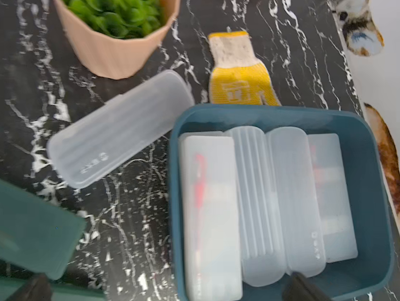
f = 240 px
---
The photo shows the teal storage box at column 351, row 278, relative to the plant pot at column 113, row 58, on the right.
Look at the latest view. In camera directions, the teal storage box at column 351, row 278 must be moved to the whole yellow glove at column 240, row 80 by 0.161 metres to the left, 0.298 metres up and 0.040 metres forward.
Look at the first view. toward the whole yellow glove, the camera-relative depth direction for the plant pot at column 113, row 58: farther
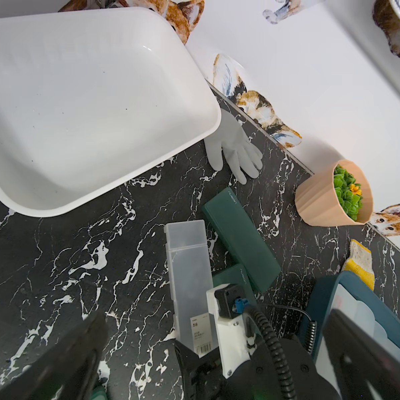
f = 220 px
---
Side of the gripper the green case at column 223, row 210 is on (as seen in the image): right
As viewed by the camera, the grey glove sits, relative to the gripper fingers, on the right.
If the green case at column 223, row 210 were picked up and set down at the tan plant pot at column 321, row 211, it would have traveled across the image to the right.
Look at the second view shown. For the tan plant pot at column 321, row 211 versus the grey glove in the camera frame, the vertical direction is down.
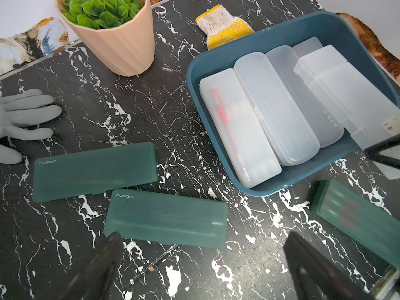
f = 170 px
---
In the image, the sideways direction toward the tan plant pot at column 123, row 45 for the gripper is left.
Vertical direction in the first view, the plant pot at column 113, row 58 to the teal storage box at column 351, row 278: down.
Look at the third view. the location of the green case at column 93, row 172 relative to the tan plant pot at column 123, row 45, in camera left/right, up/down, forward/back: 0.059 metres to the left, 0.190 metres down and 0.017 metres forward
